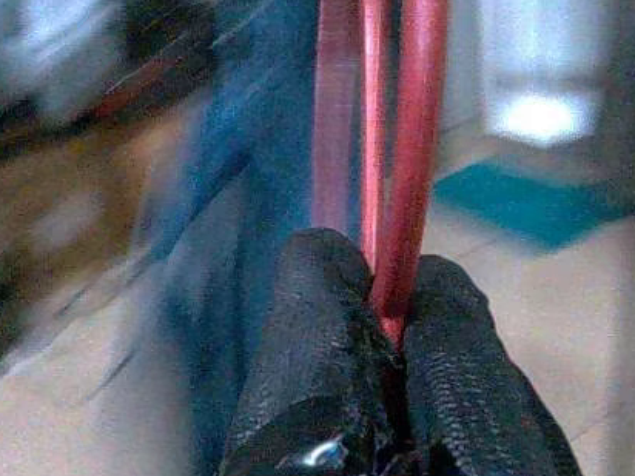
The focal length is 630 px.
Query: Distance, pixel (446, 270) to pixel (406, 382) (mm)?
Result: 19 millimeters.
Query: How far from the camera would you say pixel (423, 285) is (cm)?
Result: 8 centimeters.
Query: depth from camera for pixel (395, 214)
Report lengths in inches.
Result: 3 inches.
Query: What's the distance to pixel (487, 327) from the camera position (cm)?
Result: 7 centimeters.
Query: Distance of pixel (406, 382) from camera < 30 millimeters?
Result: No.
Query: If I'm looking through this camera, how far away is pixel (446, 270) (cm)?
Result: 8 centimeters.
